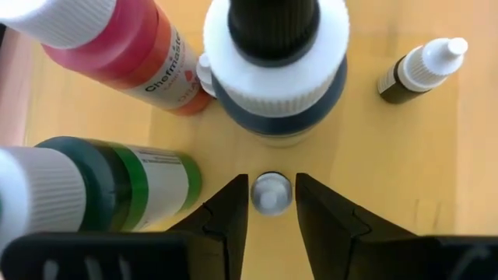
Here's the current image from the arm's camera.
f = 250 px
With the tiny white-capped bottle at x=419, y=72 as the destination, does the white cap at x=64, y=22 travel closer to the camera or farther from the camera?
Farther
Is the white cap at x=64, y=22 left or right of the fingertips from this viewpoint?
Left
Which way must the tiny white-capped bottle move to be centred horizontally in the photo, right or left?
Left
